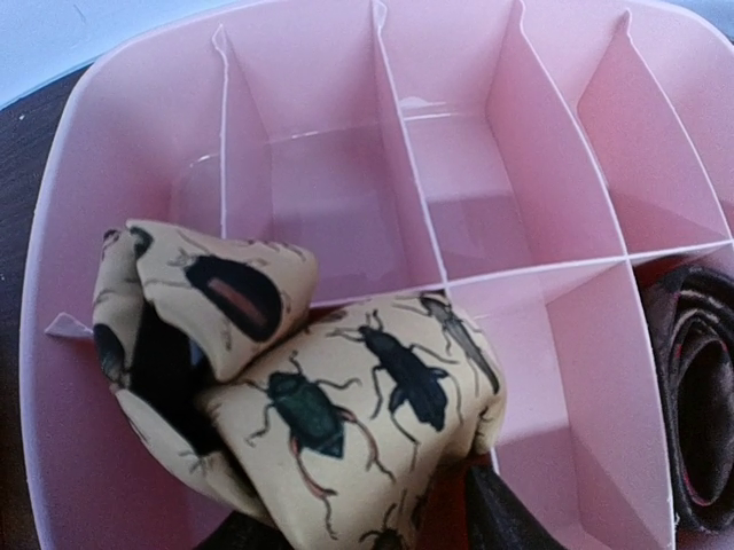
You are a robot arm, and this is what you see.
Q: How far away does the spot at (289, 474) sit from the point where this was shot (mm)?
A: 53 millimeters
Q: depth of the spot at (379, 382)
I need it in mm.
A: 66 millimeters
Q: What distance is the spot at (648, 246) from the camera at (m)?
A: 0.150 meters
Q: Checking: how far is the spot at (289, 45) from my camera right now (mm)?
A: 134 millimeters
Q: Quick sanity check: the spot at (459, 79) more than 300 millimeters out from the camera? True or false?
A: False
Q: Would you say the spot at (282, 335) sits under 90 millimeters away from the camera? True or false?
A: True
